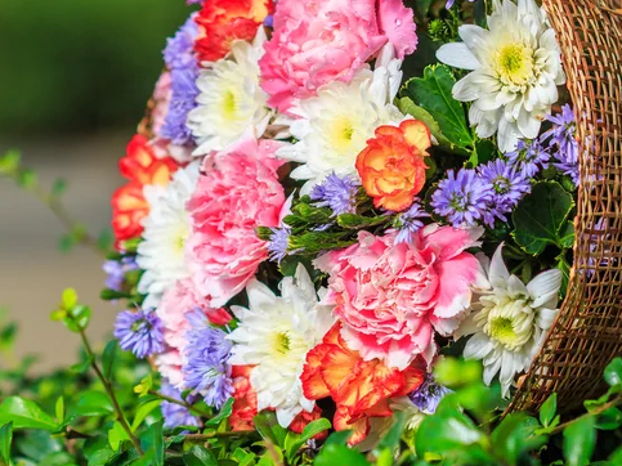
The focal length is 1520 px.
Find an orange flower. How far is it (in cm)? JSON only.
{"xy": [354, 384], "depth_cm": 57.6}
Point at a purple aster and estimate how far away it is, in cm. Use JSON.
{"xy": [207, 361], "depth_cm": 60.8}
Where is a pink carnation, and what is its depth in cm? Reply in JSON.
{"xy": [233, 216], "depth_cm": 61.0}
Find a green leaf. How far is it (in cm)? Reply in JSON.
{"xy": [442, 104], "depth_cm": 58.5}
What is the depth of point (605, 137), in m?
0.559
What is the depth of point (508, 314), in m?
0.566
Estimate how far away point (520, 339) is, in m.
0.569
